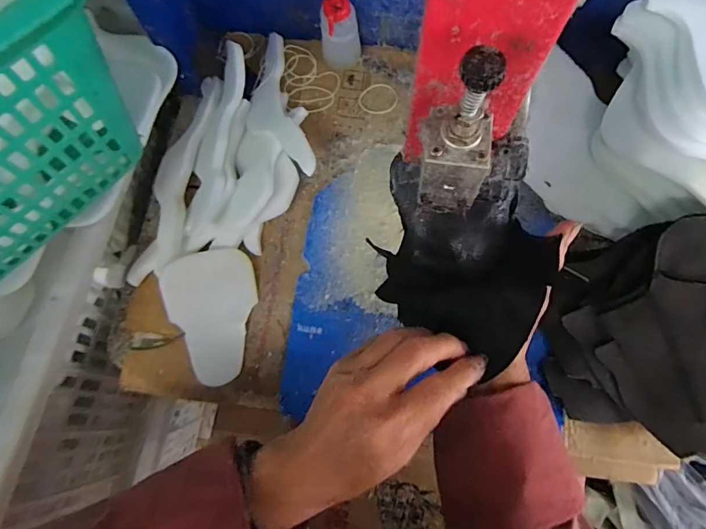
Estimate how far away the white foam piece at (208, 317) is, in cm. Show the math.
Edges: (209, 249), (209, 386)
Physical size ≈ 15.3 cm
Size in pixels = 386 − 249 = 137 px
Focal length ≈ 460 px
Distance from the camera = focal length × physical size ÷ size in pixels = 460 × 15.3 ÷ 137 = 51.4 cm
